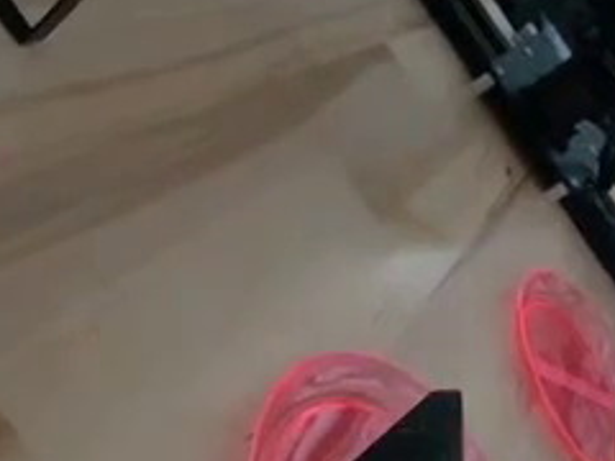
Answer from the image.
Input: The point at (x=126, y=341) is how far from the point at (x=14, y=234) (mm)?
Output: About 49 mm.
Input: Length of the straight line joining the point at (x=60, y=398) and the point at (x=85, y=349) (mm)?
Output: About 21 mm.
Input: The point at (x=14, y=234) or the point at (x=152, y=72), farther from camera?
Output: The point at (x=152, y=72).
